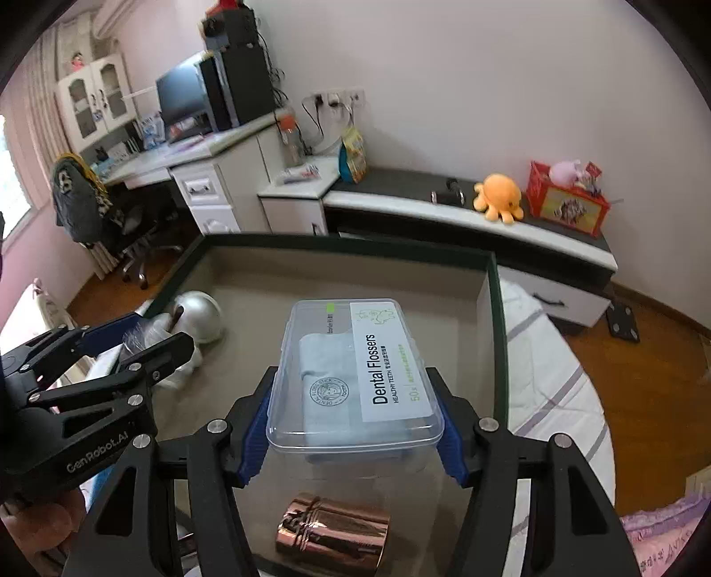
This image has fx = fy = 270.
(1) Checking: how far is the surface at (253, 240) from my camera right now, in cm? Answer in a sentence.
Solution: It's 24.7 cm away.
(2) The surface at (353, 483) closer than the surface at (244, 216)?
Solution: Yes
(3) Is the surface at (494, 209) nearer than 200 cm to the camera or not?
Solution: Yes
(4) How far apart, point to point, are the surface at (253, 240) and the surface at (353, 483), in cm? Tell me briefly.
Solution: About 22.3 cm.
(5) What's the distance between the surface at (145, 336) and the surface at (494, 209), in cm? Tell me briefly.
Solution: Estimated: 98.0 cm.
